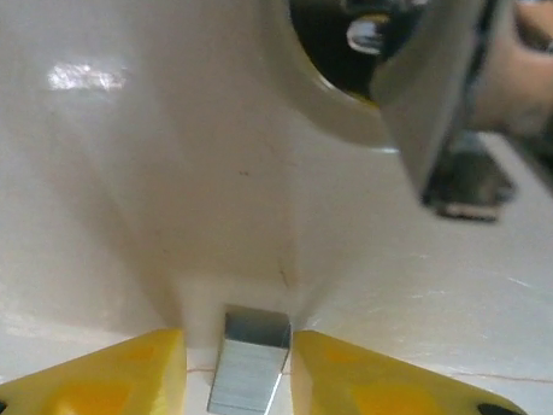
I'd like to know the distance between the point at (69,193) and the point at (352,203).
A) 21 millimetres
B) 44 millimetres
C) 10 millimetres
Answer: B
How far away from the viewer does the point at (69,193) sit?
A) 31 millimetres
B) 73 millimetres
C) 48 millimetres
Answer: B
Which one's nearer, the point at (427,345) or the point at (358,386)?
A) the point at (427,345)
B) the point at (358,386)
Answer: B
